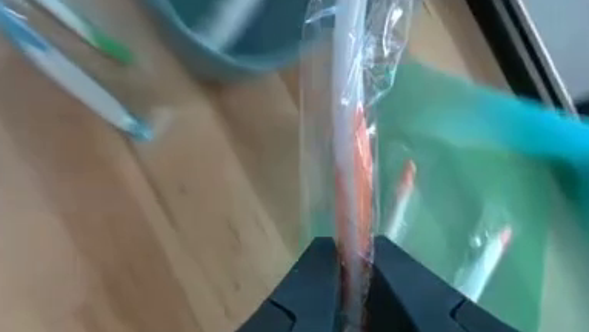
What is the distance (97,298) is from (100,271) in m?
0.013

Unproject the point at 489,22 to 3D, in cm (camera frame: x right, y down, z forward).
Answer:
(12.6, -9.3, 31.7)

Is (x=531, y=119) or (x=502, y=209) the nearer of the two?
(x=531, y=119)

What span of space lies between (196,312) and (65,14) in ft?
0.518

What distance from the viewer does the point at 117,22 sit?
0.827ft

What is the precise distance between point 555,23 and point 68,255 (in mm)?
1622

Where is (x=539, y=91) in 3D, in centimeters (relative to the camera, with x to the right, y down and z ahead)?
(15.7, -4.8, 31.4)

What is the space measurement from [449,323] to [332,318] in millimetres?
16

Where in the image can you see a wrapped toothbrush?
(349,76)

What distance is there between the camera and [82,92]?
23.7cm

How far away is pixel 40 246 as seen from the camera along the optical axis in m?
0.233

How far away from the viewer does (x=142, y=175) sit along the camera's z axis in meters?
0.250

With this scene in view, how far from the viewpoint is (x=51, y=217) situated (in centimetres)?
23.6

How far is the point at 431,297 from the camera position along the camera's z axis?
74 mm

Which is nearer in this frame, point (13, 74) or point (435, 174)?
point (13, 74)

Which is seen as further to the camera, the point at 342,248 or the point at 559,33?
the point at 559,33

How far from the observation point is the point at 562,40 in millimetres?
1493

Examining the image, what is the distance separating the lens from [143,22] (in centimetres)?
25.7
